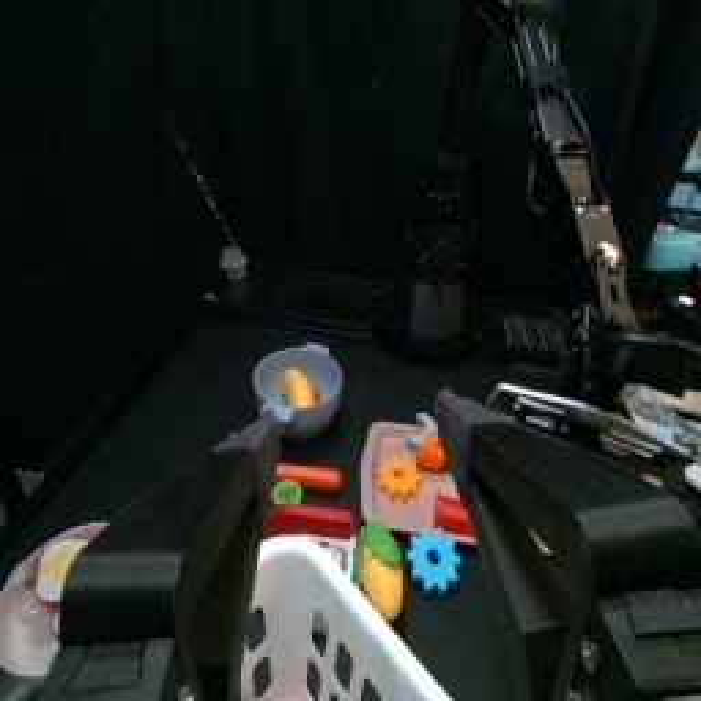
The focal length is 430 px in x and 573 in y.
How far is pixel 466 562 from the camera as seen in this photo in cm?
45.7

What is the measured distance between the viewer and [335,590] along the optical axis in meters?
0.28

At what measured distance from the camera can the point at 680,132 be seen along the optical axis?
2.584 ft

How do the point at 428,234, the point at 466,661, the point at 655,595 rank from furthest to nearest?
the point at 428,234 → the point at 466,661 → the point at 655,595

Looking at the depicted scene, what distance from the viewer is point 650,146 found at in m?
0.84

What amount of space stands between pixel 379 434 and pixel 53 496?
39.8 centimetres

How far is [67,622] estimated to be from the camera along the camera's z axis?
68 millimetres

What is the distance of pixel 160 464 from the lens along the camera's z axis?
54.1cm

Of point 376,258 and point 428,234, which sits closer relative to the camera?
point 428,234

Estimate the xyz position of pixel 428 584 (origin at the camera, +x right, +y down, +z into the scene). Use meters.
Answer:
(0.075, 0.171, 0.422)

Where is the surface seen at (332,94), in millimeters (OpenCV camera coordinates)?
(-39, -390, 856)

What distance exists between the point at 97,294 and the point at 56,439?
0.15 m

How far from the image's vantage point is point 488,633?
15.95 inches

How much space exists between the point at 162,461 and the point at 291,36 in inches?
25.73

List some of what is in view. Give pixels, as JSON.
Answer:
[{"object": "white dish rack", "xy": [329, 625]}]

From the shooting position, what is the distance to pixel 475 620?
41.4 cm

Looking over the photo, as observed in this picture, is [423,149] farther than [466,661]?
Yes

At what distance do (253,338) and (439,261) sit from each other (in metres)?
0.34
